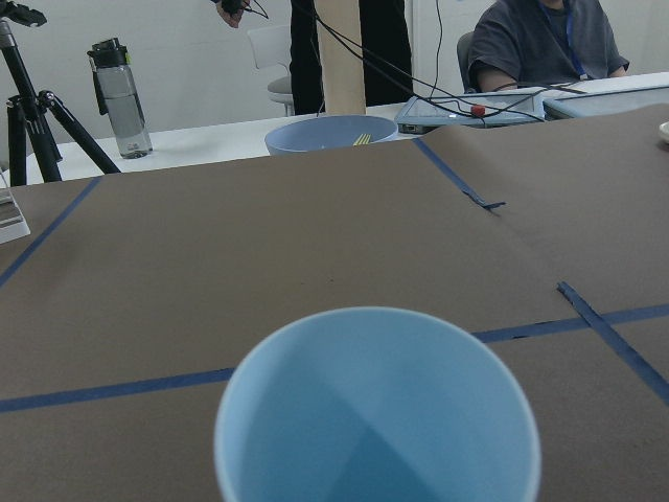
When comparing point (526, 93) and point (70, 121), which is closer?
point (70, 121)

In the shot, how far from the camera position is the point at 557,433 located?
21.5cm

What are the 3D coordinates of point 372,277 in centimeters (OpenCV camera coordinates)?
(2.7, 1.7, 34.3)

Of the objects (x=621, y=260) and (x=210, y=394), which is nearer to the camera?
(x=210, y=394)

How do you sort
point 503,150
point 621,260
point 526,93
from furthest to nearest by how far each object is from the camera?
point 526,93
point 503,150
point 621,260

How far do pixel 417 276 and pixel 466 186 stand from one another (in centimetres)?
17.1

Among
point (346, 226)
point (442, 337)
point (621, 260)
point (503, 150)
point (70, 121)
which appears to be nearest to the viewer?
point (442, 337)

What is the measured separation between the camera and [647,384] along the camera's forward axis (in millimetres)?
236

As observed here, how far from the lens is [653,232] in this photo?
1.190 ft

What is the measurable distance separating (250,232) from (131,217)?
139mm

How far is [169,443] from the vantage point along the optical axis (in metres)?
0.230

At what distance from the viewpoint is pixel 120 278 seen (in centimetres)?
37.3

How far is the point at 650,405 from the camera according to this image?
225 millimetres

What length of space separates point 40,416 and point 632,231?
40.9 cm

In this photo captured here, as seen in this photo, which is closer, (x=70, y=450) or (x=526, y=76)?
(x=70, y=450)

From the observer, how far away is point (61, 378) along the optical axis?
27.8 cm

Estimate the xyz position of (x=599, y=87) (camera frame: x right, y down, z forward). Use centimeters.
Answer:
(64.6, -40.7, 118.5)

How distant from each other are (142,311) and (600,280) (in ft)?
0.999

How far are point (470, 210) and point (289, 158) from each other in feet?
0.864

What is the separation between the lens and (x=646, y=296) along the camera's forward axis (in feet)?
0.972

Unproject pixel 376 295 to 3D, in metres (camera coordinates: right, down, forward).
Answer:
(0.028, 0.028, 0.323)

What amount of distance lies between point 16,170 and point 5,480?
0.643 meters

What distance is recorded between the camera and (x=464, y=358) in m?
0.164
